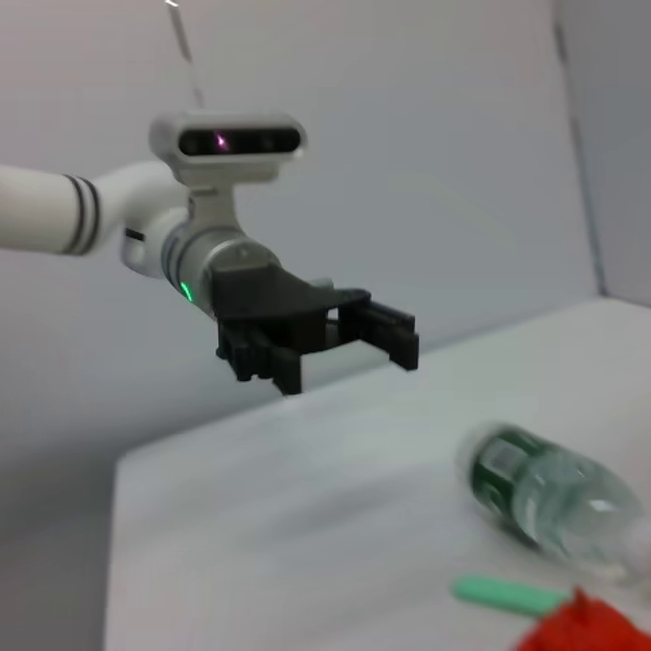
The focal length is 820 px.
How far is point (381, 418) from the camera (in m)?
0.801
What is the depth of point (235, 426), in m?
0.887
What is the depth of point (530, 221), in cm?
96.2
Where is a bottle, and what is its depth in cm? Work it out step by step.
Location: (552, 494)
Edge pixels: (549, 553), (594, 462)
Span in the image = √((594 - 549)² + (553 - 462)²) = 102 px
Physical span ≈ 6.0 cm
Distance = focal length × physical span / span in the image = 820 × 6.0 / 102 = 48.2 cm
